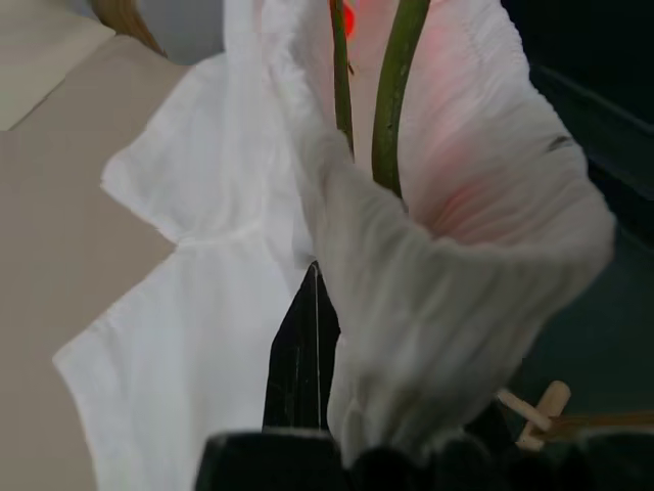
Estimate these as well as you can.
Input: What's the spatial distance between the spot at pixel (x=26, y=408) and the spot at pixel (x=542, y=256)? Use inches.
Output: Approximately 14.3 inches
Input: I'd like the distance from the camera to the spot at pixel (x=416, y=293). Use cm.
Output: Approximately 7.7 centimetres
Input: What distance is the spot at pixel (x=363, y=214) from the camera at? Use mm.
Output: Approximately 84 millimetres
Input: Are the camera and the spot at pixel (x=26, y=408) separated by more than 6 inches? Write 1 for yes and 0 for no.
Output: 1
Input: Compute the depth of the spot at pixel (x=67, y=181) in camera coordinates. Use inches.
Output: Approximately 15.9 inches
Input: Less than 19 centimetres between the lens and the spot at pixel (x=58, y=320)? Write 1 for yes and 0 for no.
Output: 0
